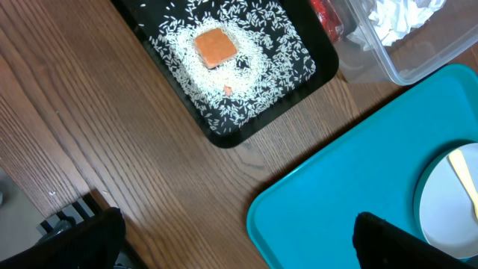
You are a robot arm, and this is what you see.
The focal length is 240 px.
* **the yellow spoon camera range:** 376 millimetres.
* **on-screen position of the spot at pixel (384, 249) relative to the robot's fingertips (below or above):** Below.
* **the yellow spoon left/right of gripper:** Right.
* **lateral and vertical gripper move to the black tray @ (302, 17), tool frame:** Right 78 millimetres, up 72 millimetres.
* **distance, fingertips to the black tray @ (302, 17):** 285 millimetres.
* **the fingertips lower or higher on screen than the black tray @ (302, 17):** Lower.
